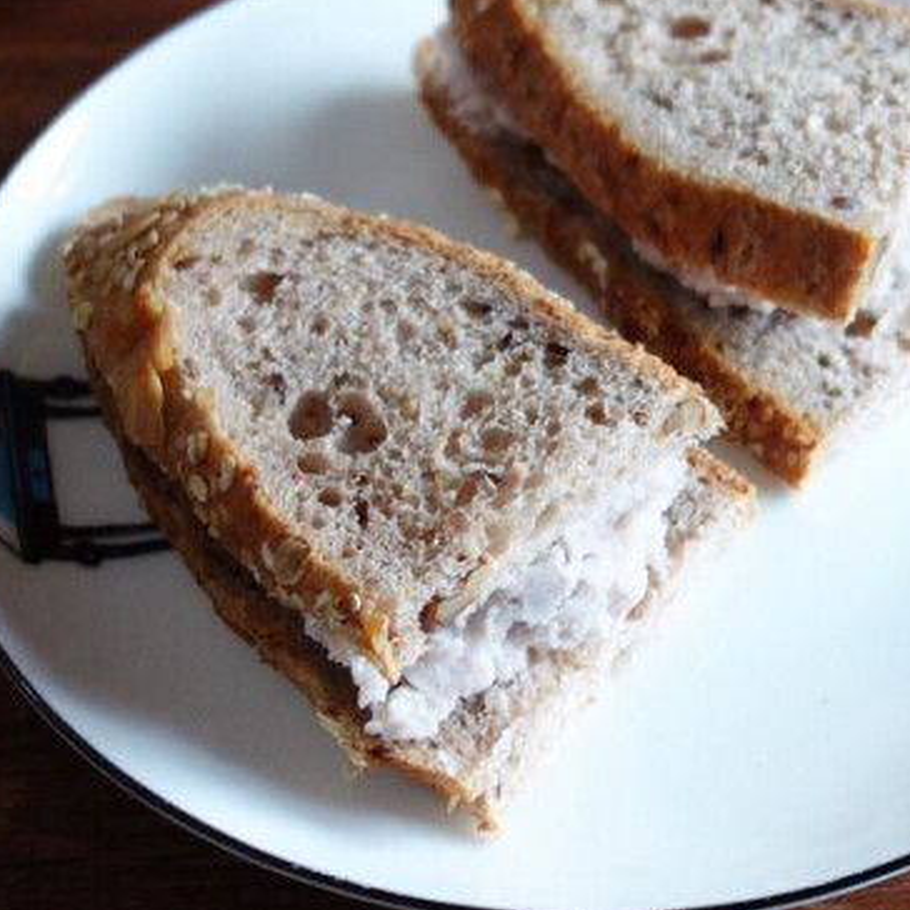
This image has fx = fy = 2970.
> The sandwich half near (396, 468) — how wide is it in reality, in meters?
A gripper closing on the sandwich half near (396, 468) needs an opening of about 0.067 m.
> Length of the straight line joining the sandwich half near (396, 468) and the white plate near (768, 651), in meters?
The distance from the sandwich half near (396, 468) to the white plate near (768, 651) is 0.061 m.
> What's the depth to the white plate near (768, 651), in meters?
Seen from the camera, the white plate near (768, 651) lies at a depth of 0.436 m.
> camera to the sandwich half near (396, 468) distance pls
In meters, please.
The sandwich half near (396, 468) sits 0.431 m from the camera.
